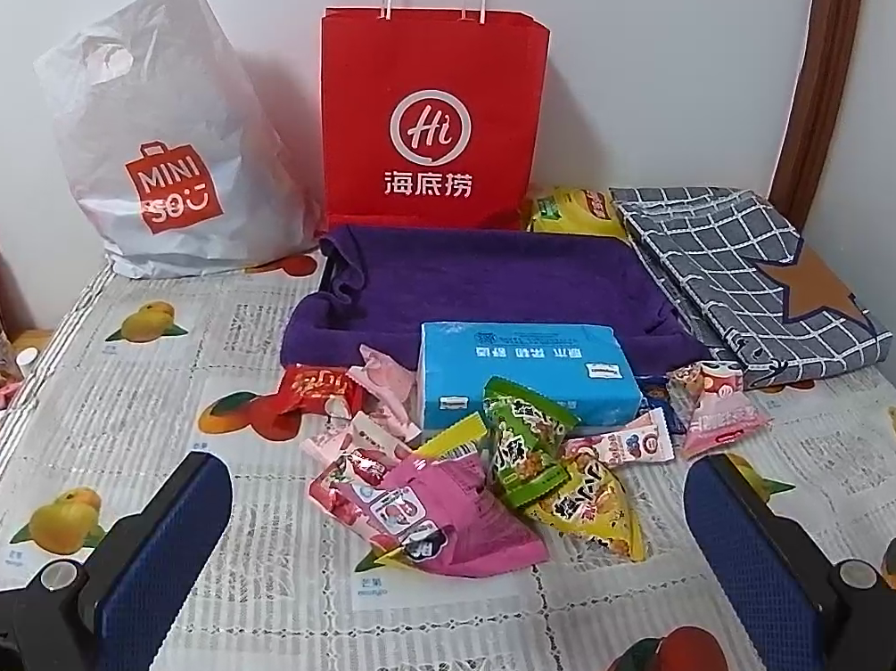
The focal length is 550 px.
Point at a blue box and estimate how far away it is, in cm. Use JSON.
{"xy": [579, 368], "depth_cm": 38.5}
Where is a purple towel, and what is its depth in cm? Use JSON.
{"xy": [390, 280], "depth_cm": 57.9}
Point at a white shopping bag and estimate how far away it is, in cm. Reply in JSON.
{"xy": [168, 143], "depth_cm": 46.6}
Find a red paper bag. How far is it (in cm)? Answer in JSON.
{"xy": [431, 99], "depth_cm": 53.7}
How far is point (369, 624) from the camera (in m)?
0.27
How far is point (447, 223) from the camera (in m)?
0.62
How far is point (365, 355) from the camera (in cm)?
42.7
